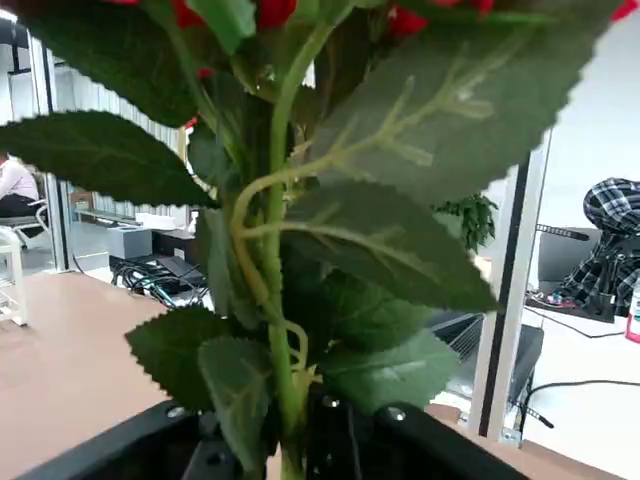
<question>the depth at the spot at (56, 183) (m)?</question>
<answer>1.076 metres.</answer>
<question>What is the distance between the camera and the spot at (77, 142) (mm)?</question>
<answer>75 millimetres.</answer>
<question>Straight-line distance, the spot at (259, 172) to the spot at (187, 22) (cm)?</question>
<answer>3.2 centimetres.</answer>
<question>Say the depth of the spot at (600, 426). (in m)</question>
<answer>0.542 metres.</answer>
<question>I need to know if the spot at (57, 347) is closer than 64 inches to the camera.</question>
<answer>Yes.</answer>
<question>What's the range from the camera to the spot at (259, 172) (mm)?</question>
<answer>86 millimetres.</answer>
